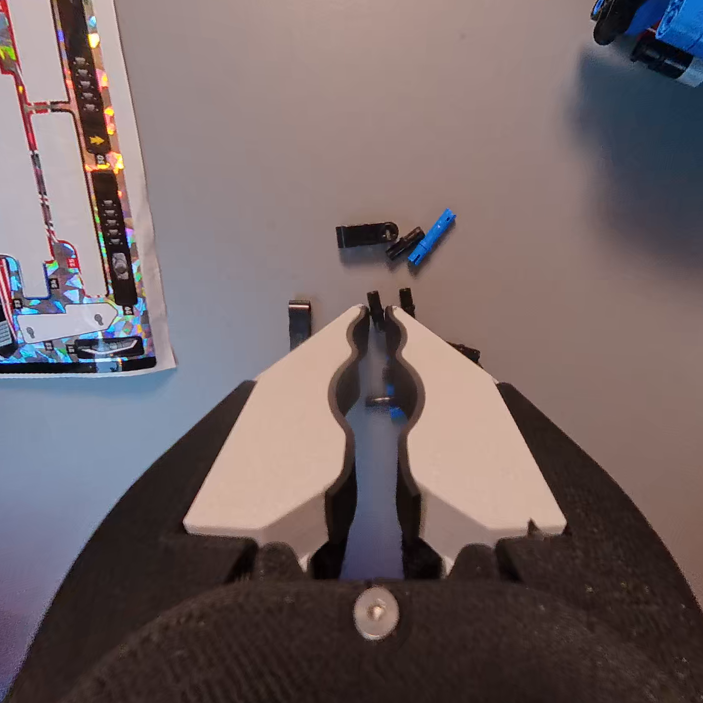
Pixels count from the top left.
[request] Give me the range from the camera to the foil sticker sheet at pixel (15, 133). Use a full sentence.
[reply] The foil sticker sheet at pixel (15, 133) has a depth from the camera of 0.144 metres.
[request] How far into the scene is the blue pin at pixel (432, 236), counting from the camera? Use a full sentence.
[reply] Measured from the camera, the blue pin at pixel (432, 236) is 0.145 metres away.
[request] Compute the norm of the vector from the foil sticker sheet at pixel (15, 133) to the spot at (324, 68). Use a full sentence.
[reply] The distance separating the foil sticker sheet at pixel (15, 133) and the spot at (324, 68) is roughly 0.110 metres.
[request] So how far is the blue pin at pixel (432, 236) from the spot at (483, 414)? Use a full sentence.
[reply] The distance of the blue pin at pixel (432, 236) from the spot at (483, 414) is about 0.083 metres.
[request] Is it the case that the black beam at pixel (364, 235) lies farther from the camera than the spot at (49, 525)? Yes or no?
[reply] no
